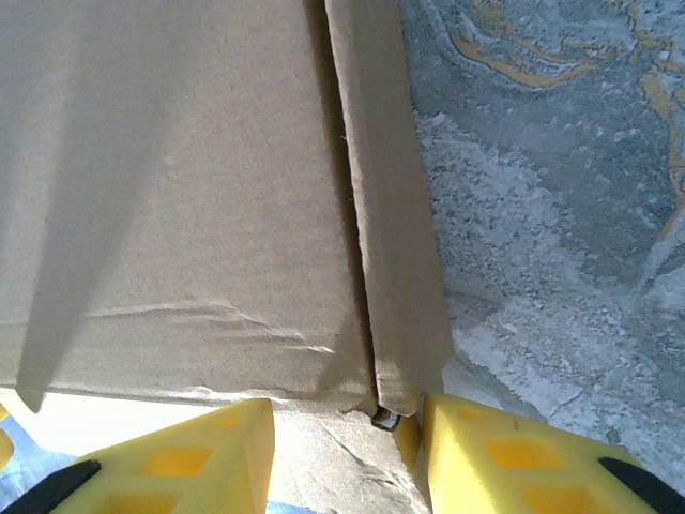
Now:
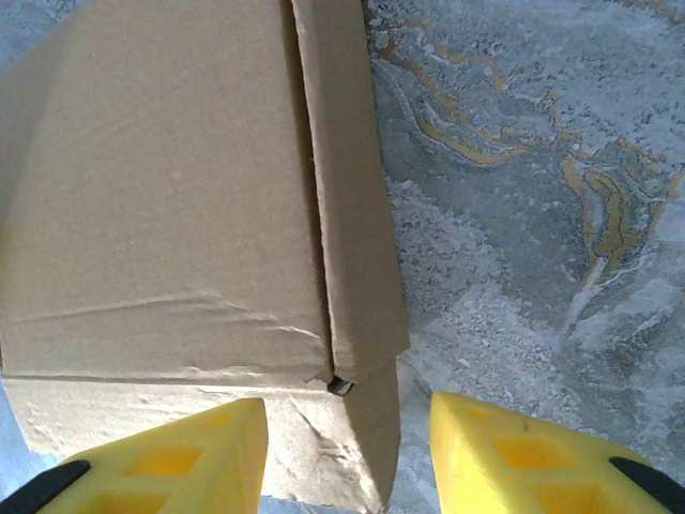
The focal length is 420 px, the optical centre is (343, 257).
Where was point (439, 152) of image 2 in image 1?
[480, 76]
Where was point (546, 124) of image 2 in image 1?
[623, 29]
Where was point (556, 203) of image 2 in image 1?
[633, 132]
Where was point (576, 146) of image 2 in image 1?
[664, 54]
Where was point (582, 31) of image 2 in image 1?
out of view
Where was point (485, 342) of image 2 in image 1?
[537, 303]
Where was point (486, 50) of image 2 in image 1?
out of view
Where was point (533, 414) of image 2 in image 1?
[595, 386]
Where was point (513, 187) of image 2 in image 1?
[576, 115]
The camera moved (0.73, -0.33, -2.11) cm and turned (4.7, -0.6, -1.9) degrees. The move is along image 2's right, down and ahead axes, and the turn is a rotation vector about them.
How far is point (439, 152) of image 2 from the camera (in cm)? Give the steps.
Same point in image 1: (480, 76)
Lens distortion: small
With the camera's turn undone = (480, 76) rotated by (-4.7, 0.6, 1.9) degrees = (486, 120)
Shift in x = 486 - 439 = 47 px
Pixels from centre = 486 - 343 = 143 px
Depth = (focal length · move right - pixels from centre · move ahead) / shift = (420 · 0.73 - 143 · (-2.11)) / 47 = (306.6 - (-301.73)) / 47 = 608.33 / 47 = 12.9 cm
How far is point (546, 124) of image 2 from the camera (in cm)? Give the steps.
Same point in image 1: (623, 29)
Lens distortion: small
With the camera's turn undone = (623, 29) rotated by (-4.7, 0.6, 1.9) degrees = (625, 79)
Shift in x = 625 - 546 = 79 px
Pixels from centre = 625 - 343 = 282 px
Depth = (focal length · move right - pixels from centre · move ahead) / shift = (420 · 0.73 - 282 · (-2.11)) / 79 = (306.6 - (-595.02)) / 79 = 901.62 / 79 = 11.4 cm
